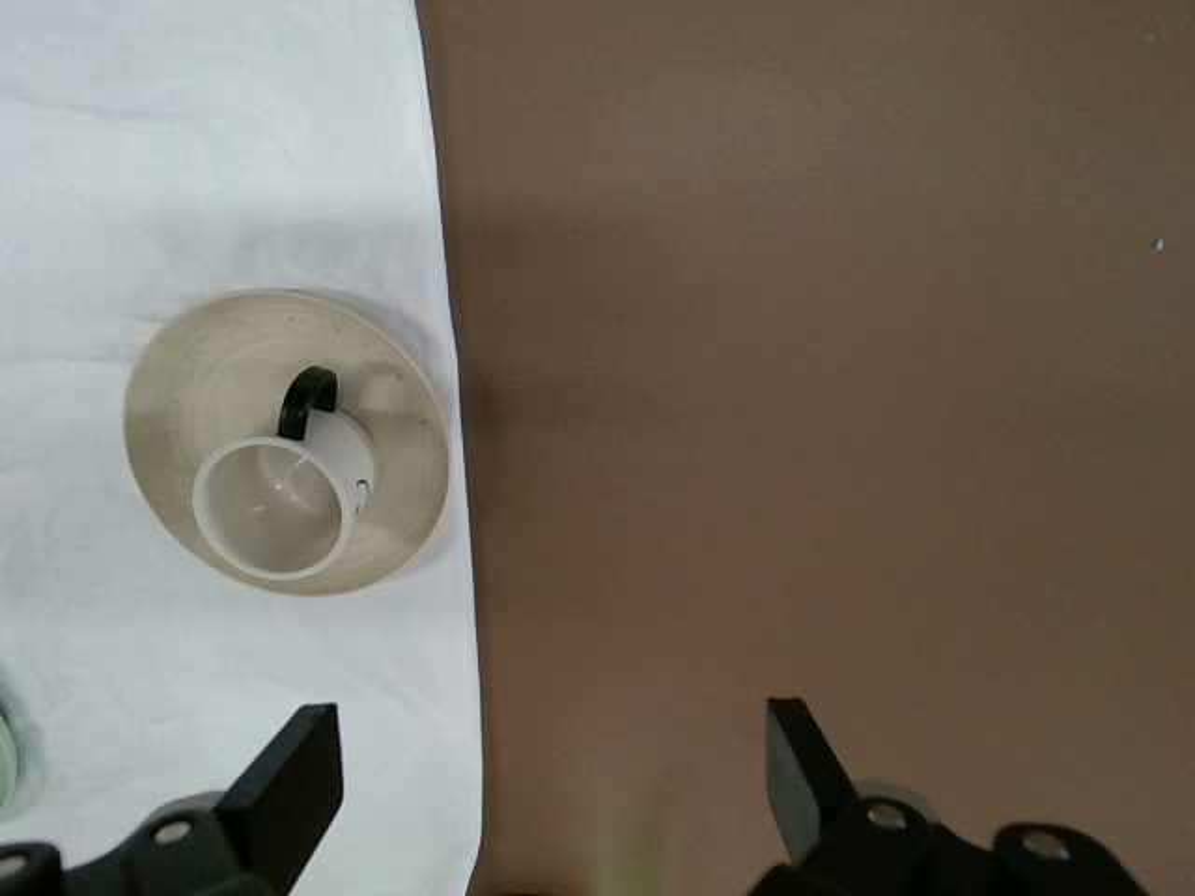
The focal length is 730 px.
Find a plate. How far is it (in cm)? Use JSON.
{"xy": [210, 363], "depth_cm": 49.7}
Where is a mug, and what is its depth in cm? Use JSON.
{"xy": [277, 506], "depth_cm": 52.4}
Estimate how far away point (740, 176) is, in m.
0.467
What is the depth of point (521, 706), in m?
0.609
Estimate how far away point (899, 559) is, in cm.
56.2
